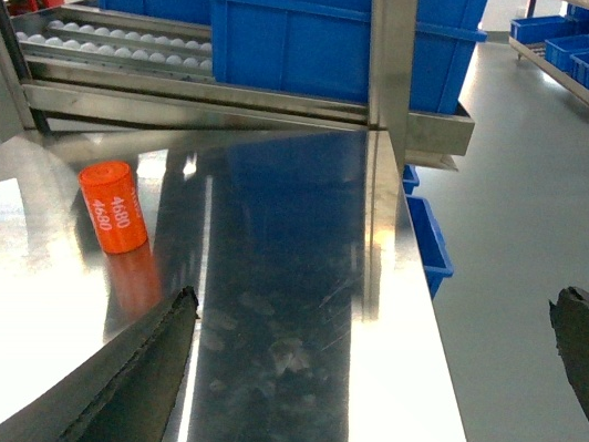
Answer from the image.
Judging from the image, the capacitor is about 4 inches long.
